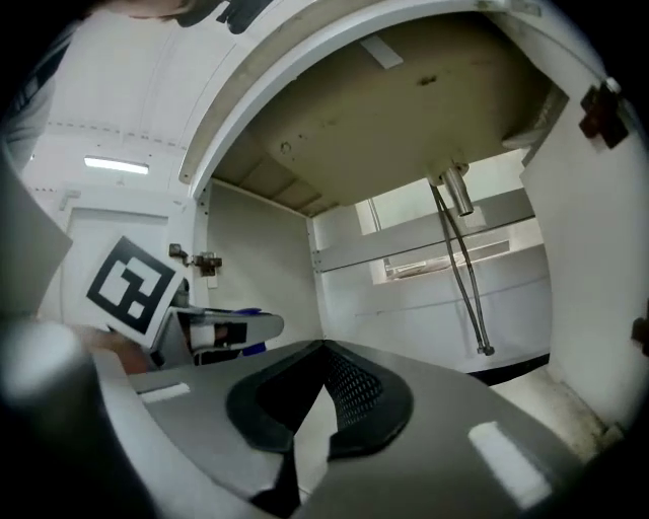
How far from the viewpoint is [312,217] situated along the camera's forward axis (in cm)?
63.4

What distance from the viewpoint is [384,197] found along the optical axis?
675mm

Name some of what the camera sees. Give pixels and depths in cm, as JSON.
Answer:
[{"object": "drain pipe", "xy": [457, 193], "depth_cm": 20.3}]

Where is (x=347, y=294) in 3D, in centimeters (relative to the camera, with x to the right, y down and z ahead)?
(8.4, 12.0, 55.2)

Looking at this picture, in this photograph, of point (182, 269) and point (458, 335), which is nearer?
point (182, 269)

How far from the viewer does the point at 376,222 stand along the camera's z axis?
69.1 centimetres

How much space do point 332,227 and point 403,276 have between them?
0.347m

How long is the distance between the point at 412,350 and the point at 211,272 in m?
0.604

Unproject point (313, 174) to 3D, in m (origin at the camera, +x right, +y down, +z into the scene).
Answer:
(-0.020, -0.163, 0.263)

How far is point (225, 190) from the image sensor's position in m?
0.335

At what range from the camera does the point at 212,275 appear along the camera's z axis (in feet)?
0.903

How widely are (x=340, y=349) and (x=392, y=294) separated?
0.427 meters

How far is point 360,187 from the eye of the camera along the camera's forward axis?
316mm

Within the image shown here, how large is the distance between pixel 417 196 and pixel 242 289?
0.740 meters

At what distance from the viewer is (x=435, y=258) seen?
1.679ft

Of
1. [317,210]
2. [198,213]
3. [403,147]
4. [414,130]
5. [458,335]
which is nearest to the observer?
[414,130]

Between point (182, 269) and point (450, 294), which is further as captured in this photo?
point (450, 294)

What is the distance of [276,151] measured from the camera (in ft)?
0.675
